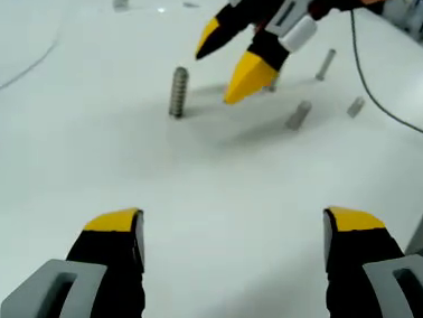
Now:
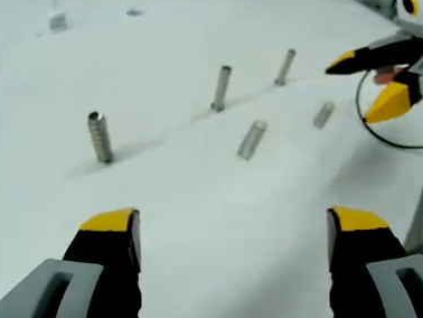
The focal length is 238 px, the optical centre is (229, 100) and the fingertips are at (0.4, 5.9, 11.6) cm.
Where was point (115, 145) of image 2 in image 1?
[184, 104]
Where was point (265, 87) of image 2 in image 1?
[308, 79]
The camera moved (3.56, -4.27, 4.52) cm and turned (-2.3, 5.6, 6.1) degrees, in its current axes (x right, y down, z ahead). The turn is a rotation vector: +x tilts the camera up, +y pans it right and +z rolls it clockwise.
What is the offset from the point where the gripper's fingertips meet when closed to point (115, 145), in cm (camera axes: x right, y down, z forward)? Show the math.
In image 1: (184, 104)
Lens distortion: too large to triangulate
Estimated depth ≈ 21.2 cm
Right of the camera ≈ -11.2 cm
Down from the camera ≈ 4.4 cm
From the fingertips = (right, down, depth) - fingertips = (-11.2, 4.4, 21.2) - (0.4, 5.9, 11.6) = (-11.6, -1.5, 9.6) cm
Would closing now pinch that exact spot? no
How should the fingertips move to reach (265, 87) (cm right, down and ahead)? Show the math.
In image 1: (308, 79)
Lens distortion: too large to triangulate
Estimated depth ≈ 33.9 cm
Right of the camera = (x - centre x) * depth / focal length = (265 - 229) * 33.9 / 238 = 5.1 cm
Down from the camera = (y - centre y) * depth / focal length = (87 - 100) * 33.9 / 238 = -1.9 cm
From the fingertips = (right, down, depth) - fingertips = (5.1, -1.9, 33.9) - (0.4, 5.9, 11.6) = (4.7, -7.8, 22.3) cm
Would closing now pinch that exact spot? no
